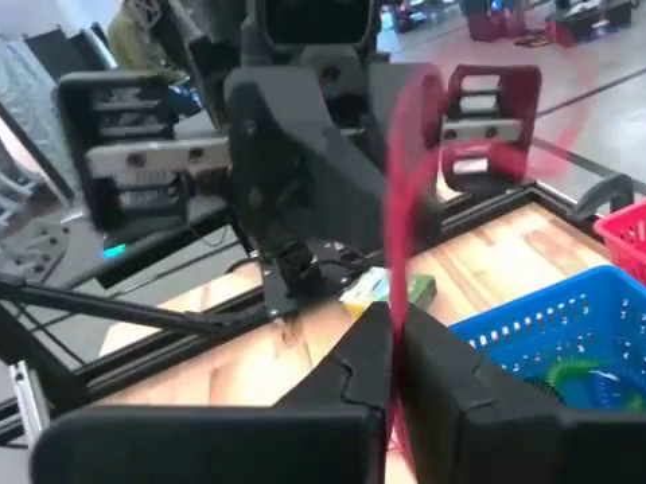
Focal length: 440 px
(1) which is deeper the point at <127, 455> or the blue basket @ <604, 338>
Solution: blue basket @ <604, 338>
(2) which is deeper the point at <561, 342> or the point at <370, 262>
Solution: point at <370, 262>
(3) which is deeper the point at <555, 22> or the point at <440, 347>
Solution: point at <555, 22>
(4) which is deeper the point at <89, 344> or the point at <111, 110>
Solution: point at <89, 344>
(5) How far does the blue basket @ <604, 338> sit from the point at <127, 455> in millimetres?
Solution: 281
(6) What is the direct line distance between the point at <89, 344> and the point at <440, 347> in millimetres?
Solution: 817
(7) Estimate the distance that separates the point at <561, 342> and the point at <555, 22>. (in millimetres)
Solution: 4550
